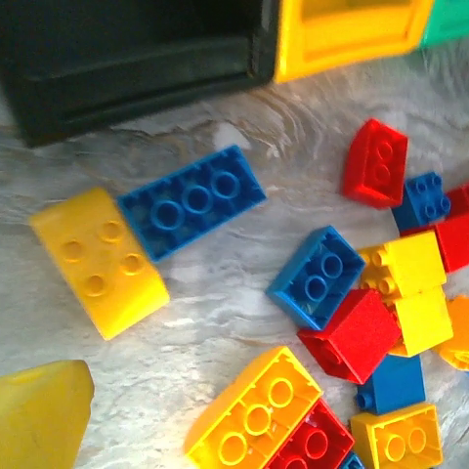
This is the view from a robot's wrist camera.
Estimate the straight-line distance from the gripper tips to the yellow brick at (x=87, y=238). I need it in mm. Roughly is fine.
106 mm.
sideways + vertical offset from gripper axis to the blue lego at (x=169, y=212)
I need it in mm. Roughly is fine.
Left by 50 mm, up by 6 mm.
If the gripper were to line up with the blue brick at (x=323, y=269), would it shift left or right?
Right.
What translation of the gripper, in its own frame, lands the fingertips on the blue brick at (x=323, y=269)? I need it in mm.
Right by 24 mm, down by 39 mm, forward by 118 mm.
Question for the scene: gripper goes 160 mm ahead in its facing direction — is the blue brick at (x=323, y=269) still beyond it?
Nope.
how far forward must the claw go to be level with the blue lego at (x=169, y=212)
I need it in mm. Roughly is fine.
91 mm.
